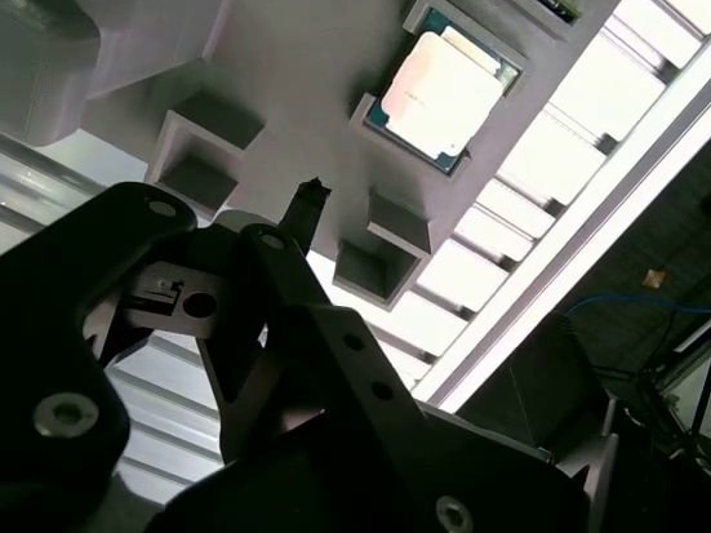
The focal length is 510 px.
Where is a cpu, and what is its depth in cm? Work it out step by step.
Position in the image: (444, 80)
Edge pixels: (404, 144), (474, 40)
Size in pixels = √((474 − 404)² + (144 − 40)²) = 125 px
Actual size ≈ 5.1 cm
Distance = focal length × actual size ÷ size in pixels = 510 × 5.1 ÷ 125 = 20.8 cm
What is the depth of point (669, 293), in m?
1.256
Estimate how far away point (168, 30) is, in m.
0.170
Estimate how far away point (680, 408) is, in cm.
124.4
